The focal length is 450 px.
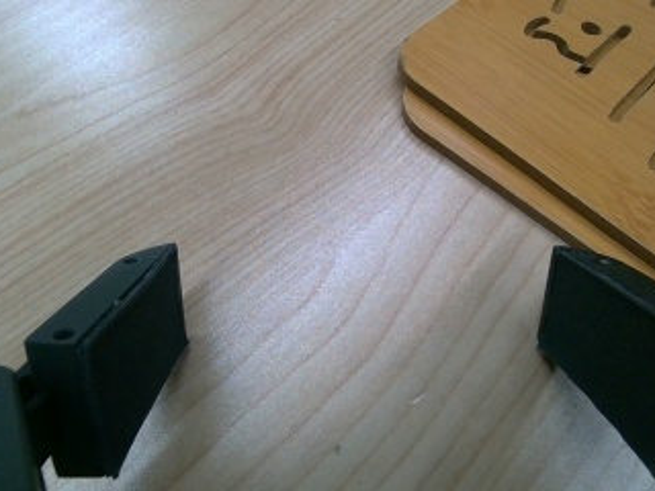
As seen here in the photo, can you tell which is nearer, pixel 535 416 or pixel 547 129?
pixel 535 416

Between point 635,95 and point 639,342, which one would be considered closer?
point 639,342

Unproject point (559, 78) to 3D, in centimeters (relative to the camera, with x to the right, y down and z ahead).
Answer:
(6.4, -4.6, 12.3)

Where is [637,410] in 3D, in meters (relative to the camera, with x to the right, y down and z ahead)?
(0.048, 0.025, 0.068)

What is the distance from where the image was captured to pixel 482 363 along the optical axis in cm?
9.8

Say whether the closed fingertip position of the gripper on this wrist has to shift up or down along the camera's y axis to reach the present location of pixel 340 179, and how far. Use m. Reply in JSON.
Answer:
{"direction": "up", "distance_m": 0.025}

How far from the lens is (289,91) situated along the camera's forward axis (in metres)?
0.130

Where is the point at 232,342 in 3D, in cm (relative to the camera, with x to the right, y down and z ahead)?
(-2.1, 2.2, 10.0)

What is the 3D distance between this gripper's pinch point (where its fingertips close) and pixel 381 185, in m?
0.024

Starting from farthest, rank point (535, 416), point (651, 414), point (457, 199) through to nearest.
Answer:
point (457, 199)
point (535, 416)
point (651, 414)

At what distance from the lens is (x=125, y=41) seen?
0.456 feet

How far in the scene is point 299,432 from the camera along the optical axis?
9.2 cm

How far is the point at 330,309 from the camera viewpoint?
10.3cm

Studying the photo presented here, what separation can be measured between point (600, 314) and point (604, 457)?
0.037 metres

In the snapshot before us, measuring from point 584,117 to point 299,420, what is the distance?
0.105 m

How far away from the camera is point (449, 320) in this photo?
0.102 metres

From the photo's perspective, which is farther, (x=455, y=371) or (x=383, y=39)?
(x=383, y=39)

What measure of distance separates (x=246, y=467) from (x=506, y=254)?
0.076 meters

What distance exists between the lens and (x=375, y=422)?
0.093 metres

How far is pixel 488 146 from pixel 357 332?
0.060 metres

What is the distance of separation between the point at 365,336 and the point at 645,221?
0.234 feet

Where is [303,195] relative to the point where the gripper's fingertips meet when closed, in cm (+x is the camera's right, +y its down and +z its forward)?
(-1.5, -2.1, 0.2)

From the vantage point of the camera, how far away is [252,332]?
3.98 inches

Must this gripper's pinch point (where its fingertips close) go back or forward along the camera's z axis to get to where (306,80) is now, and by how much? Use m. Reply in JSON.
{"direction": "forward", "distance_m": 0.019}

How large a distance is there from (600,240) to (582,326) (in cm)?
3.8

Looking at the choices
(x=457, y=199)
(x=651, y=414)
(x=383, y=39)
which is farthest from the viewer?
(x=383, y=39)

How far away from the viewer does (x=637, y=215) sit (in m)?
0.105
